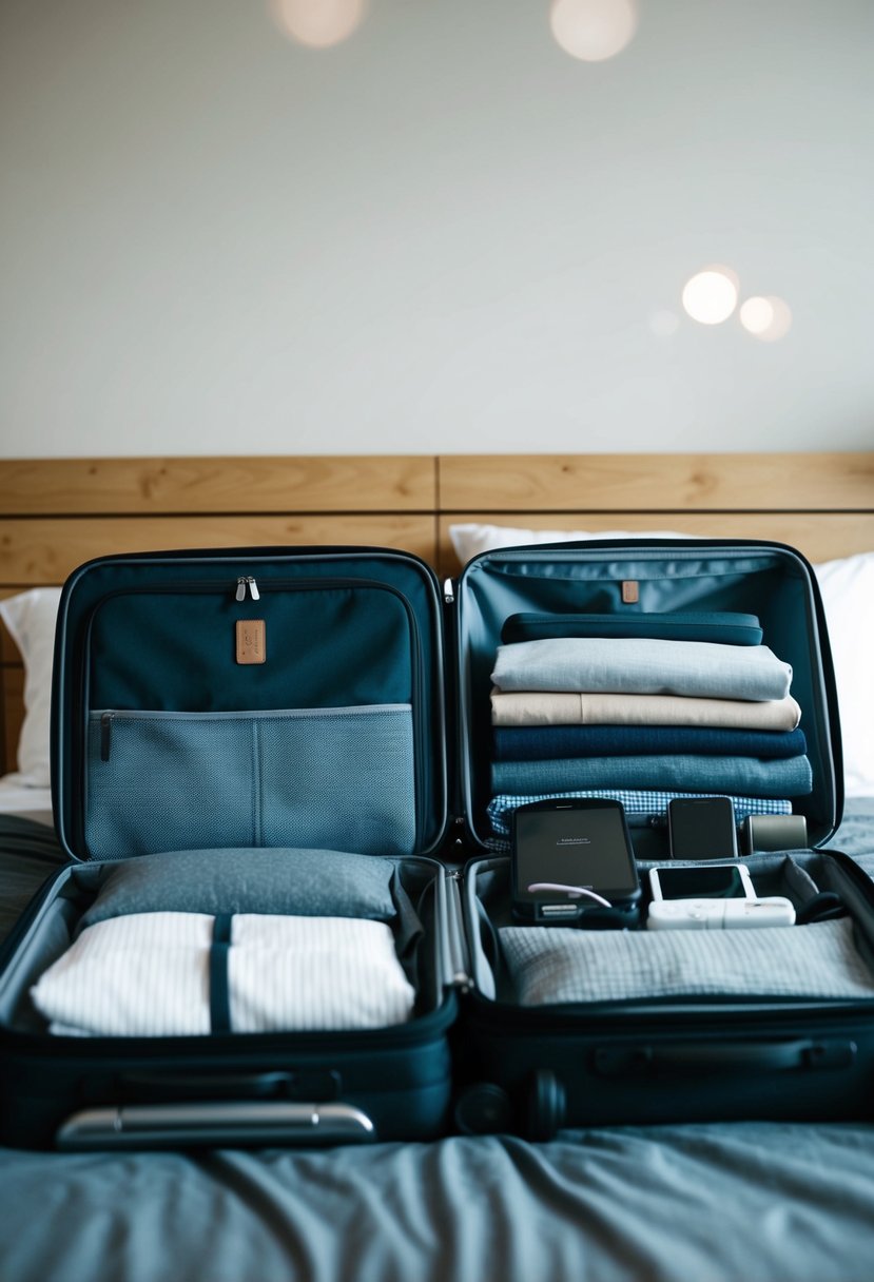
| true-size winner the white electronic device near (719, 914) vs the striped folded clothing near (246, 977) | The striped folded clothing |
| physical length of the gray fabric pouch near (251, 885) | 1ft |
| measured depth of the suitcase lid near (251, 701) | 5ft |
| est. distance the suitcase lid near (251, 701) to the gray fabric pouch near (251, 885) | 1ft |
